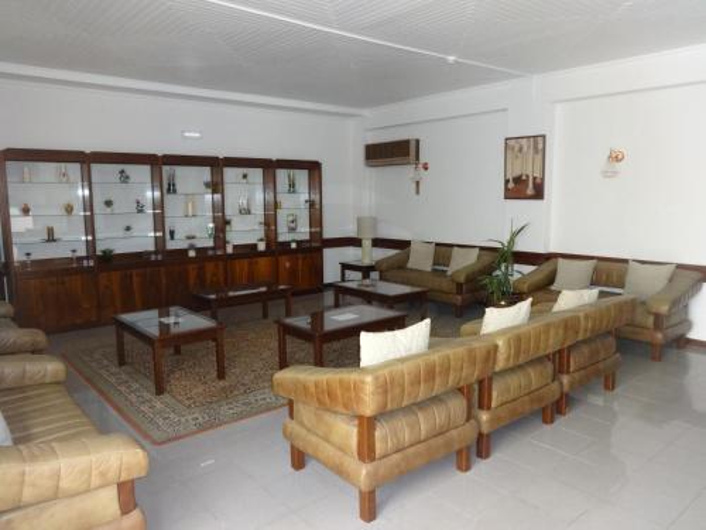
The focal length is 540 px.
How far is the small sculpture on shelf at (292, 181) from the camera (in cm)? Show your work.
Edges: (291, 170), (292, 193)
True size ≈ 38.5 cm
Apparent size = √((292 - 291)² + (193 - 170)²) = 23 px
Depth = focal length · true size / apparent size = 540 · 38.5 / 23 = 903.9 cm
